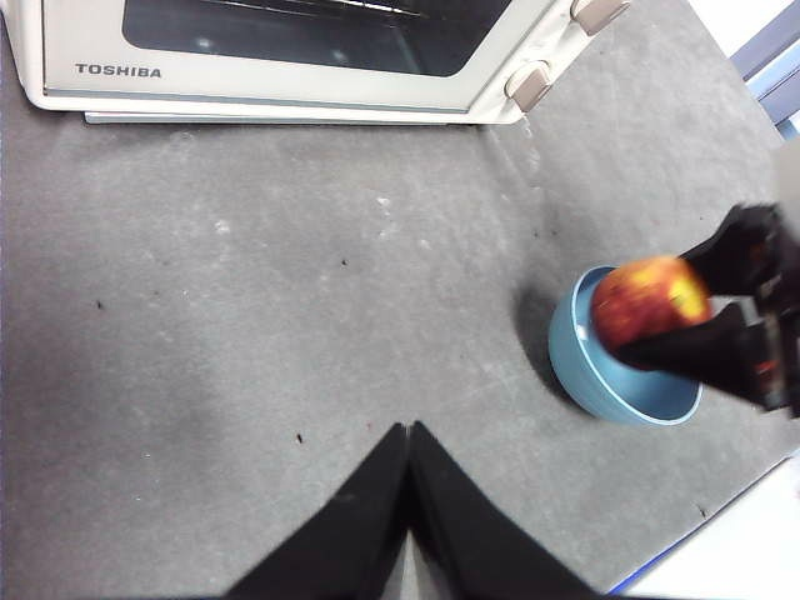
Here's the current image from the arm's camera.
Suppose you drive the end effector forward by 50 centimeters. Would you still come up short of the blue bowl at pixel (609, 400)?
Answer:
No.
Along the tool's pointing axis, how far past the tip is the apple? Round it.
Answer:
Looks like 22 centimeters.
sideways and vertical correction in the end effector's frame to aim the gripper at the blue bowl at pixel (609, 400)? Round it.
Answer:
Shift 13 centimeters to the right and 12 centimeters down.
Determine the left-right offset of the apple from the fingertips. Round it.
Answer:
Looks like 15 centimeters to the right.
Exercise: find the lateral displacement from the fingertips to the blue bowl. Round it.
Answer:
13 centimeters to the right or so.
